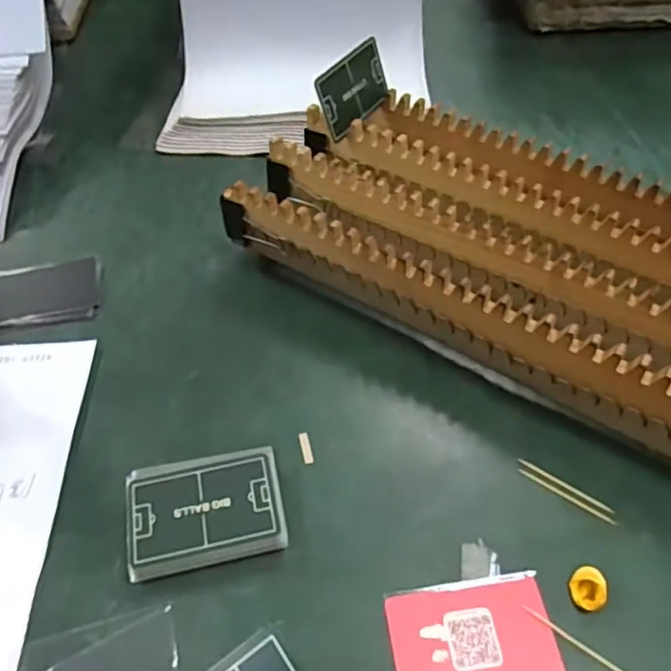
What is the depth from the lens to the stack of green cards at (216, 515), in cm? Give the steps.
Opposite edges: (125, 528), (282, 499)
Actual size across the view ≈ 9.4 cm
Size in the image = √((282 - 125)² + (528 - 499)²) = 160 px
Focal length ≈ 620 px
Depth = focal length · actual size / size in the image = 620 · 9.4 / 160 = 36.4 cm
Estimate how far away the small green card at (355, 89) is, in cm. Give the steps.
Opposite edges: (373, 37), (334, 141)
Actual size across the view ≈ 9.1 cm
Size in the image = √((373 - 334)² + (141 - 37)²) = 111 px
Depth = focal length · actual size / size in the image = 620 · 9.1 / 111 = 50.8 cm
